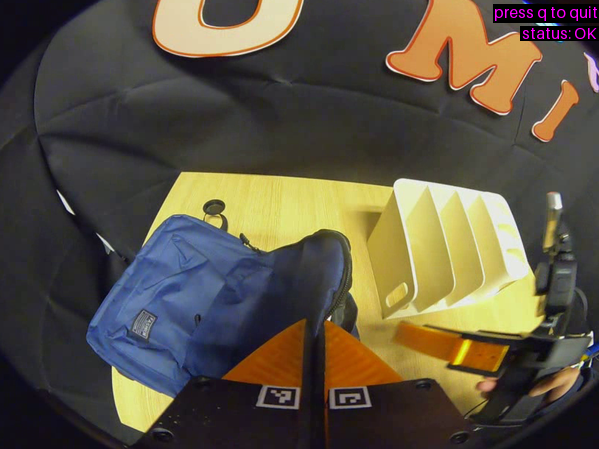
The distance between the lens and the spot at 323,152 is 22 inches.
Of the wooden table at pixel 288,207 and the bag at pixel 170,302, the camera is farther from the wooden table.
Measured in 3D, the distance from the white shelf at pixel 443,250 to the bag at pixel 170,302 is 18 inches.
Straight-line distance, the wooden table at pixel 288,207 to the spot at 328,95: 13 inches.
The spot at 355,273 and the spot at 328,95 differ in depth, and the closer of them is the spot at 328,95.
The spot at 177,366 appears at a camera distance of 9 inches.
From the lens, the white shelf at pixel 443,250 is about 15 inches away.
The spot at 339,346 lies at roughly 4 inches from the camera.
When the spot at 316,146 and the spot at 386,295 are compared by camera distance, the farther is the spot at 316,146.
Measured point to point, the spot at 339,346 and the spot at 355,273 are 16 inches apart.
